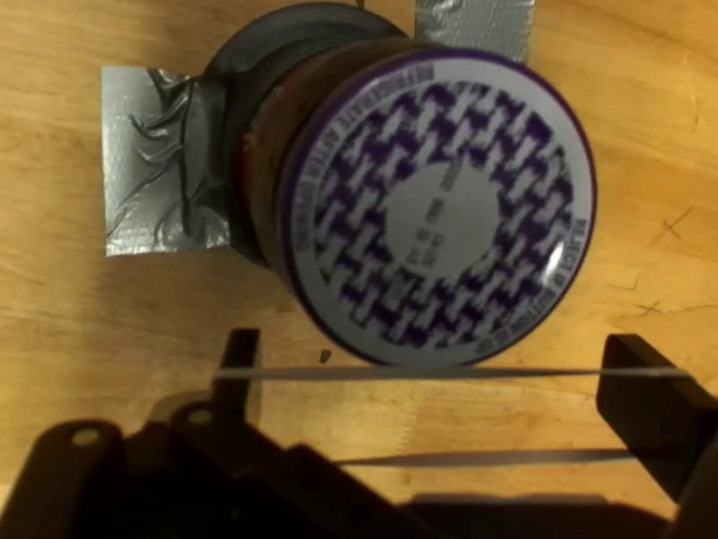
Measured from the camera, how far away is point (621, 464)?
345 mm

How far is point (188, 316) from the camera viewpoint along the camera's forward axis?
0.875 ft

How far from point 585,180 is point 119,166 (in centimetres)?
17.5

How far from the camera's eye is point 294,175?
122mm

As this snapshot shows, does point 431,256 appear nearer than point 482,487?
Yes

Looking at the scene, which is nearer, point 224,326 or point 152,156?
point 152,156

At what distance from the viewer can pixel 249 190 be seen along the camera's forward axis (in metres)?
0.157

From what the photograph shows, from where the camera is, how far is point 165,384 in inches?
10.78

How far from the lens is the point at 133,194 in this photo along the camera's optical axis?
0.807ft

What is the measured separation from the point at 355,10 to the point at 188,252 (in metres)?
0.115

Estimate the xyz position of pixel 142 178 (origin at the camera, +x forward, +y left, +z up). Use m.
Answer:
(0.245, 0.085, 0.036)

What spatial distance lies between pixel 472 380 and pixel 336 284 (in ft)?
0.635

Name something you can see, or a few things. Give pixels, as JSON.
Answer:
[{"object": "pale rubber band", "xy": [413, 373]}]

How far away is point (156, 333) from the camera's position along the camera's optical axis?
0.266m

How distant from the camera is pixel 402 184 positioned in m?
0.129

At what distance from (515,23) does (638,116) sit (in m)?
0.071

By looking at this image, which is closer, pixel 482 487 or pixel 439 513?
pixel 439 513

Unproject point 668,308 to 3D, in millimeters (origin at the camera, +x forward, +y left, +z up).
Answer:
(320, -148, -19)
